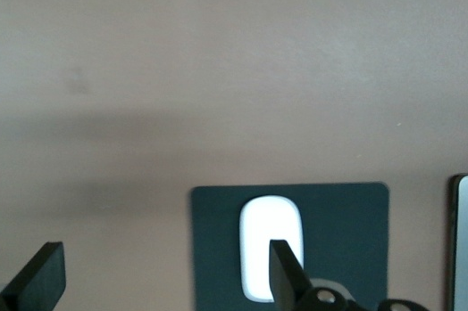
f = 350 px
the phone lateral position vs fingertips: Right by 11.3 in
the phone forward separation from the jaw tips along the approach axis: 7.0 in
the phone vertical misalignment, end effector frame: Down by 6.1 in
